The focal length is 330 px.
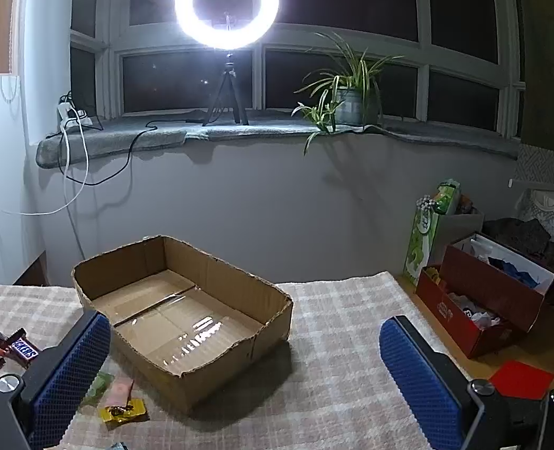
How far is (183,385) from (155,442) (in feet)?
0.22

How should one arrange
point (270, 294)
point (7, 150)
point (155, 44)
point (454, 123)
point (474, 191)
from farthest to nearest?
point (454, 123), point (155, 44), point (474, 191), point (7, 150), point (270, 294)

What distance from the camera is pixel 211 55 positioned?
136.1 centimetres

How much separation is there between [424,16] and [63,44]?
1707 mm

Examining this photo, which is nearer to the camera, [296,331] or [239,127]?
[296,331]

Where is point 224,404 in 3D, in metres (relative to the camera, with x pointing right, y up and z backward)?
(-0.048, -0.176, -0.283)

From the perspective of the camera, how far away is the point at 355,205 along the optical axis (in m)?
0.88

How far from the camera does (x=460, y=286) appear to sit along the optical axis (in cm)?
74.1

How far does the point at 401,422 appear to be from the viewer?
10.13 inches

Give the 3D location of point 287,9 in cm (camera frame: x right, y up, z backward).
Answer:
(7.3, 102.1, -130.7)

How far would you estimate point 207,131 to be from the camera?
0.75 m

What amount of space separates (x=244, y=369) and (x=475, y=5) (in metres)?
2.21

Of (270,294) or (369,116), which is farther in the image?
(369,116)

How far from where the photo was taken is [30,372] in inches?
2.40

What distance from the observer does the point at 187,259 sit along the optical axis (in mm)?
467

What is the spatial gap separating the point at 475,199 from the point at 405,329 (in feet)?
3.46

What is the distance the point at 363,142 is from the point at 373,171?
84 millimetres

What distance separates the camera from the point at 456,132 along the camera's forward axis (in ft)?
4.53

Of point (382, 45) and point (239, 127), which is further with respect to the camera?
point (382, 45)

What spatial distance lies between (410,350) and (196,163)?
75.0cm

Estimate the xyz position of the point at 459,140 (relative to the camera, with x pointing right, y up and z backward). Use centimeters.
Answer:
(57.1, 25.6, -87.9)

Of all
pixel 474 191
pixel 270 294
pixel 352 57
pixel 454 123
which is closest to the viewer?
pixel 270 294

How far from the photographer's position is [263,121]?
3.046 feet
